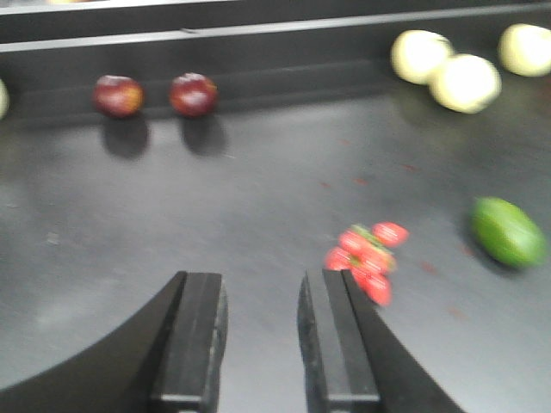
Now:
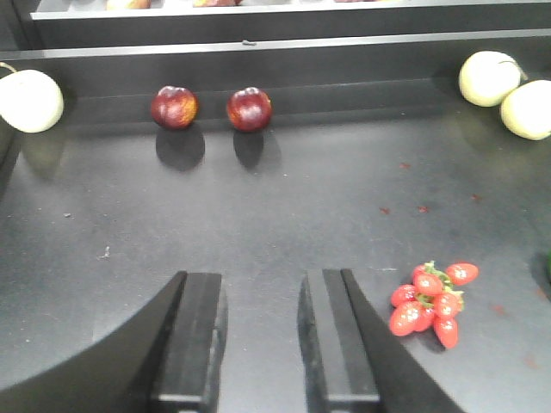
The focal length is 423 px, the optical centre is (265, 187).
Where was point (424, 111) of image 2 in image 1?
[363, 91]
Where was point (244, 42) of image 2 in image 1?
[184, 30]
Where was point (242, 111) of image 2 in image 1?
[185, 97]
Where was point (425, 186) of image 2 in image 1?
[363, 160]
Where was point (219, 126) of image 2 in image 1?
[165, 113]
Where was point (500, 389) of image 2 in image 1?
[427, 337]
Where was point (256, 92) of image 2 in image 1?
[200, 78]
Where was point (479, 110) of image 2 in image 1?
[415, 88]
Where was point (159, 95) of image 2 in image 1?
[101, 85]
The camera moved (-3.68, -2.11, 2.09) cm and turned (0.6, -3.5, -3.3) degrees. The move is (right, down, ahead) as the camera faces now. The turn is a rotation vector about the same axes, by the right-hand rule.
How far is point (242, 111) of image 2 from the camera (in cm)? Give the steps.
Same point in image 1: (185, 97)
Lens distortion: small
Without the rotation = (185, 97) rotated by (-0.6, 3.5, 3.3) degrees = (217, 99)
Disparity in x = 217 - 242 = -25 px
Pixels from centre = 217 - 265 = -48 px
Depth = (focal length * move right - pixels from centre * move ahead) / disparity = (423 * (-3.68) - (-48) * 2.09) / (-25) = (-1556.64 - (-100.32)) / (-25) = -1456.32 / (-25) = 58.3 cm
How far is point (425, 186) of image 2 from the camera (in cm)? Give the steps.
Same point in image 1: (363, 160)
Lens distortion: small
Without the rotation = (363, 160) rotated by (-0.6, 3.5, 3.3) degrees = (392, 171)
Disparity in x = 392 - 425 = -33 px
Pixels from centre = 392 - 265 = 127 px
Depth = (focal length * move right - pixels from centre * move ahead) / disparity = (423 * (-3.68) - 127 * 2.09) / (-33) = (-1556.64 - 265.43) / (-33) = -1822.07 / (-33) = 55.2 cm
